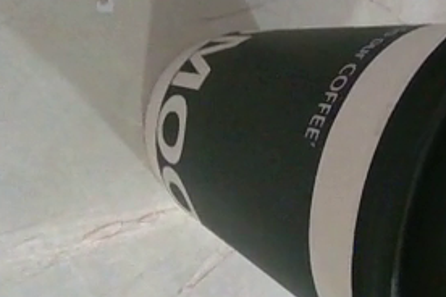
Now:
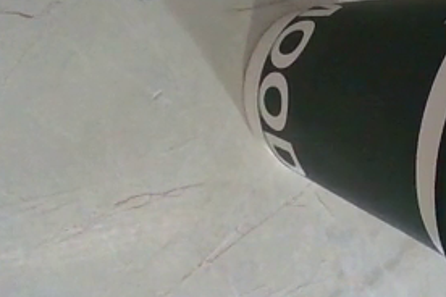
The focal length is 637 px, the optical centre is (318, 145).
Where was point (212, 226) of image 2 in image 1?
[191, 250]
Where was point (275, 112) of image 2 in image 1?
moved
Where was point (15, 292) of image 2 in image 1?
out of view
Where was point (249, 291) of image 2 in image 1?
out of view
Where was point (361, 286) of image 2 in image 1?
out of view
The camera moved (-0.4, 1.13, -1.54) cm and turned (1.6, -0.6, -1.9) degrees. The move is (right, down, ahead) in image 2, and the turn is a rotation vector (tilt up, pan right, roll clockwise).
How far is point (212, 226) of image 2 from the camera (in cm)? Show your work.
Match in image 1: (191, 250)
Lens distortion: small
Without the rotation = (191, 250) rotated by (-1.6, 0.6, 1.9) degrees = (194, 264)
Parallax in y = 264 - 226 = 38 px
Pixels from centre = 264 - 145 = 119 px
Depth = (focal length * move down - pixels from centre * move ahead) / parallax = (637 * 1.13 - 119 * (-1.54)) / 38 = (719.81 - (-183.26)) / 38 = 903.07 / 38 = 23.8 cm
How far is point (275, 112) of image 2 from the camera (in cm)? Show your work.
Match in image 1: it moved, so can't triangulate
Estimated depth ~ 21.6 cm
